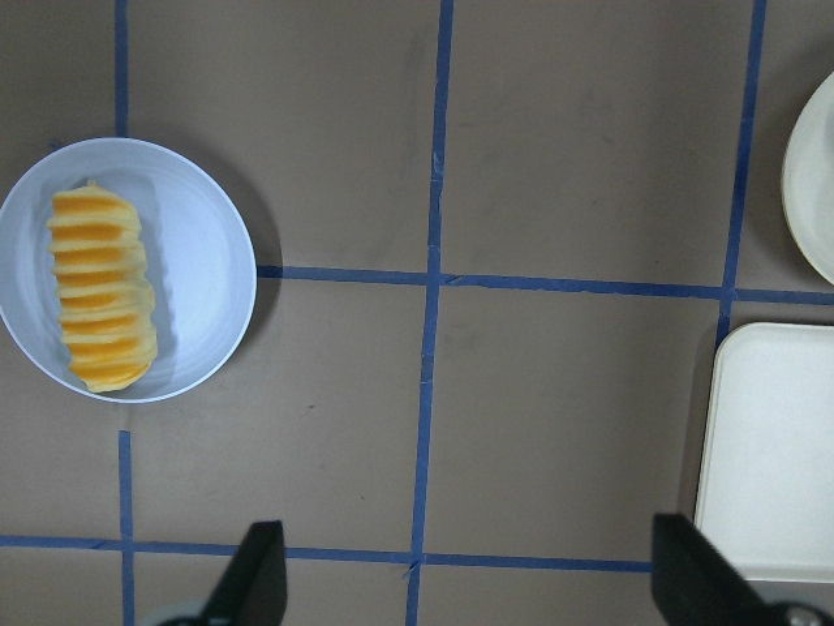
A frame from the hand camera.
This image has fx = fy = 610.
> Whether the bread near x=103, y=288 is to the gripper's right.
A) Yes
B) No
B
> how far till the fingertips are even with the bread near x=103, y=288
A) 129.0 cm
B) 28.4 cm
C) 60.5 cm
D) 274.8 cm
B
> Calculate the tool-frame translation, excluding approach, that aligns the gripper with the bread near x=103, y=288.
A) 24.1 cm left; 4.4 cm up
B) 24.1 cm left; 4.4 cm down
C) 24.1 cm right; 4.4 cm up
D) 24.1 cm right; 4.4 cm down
A
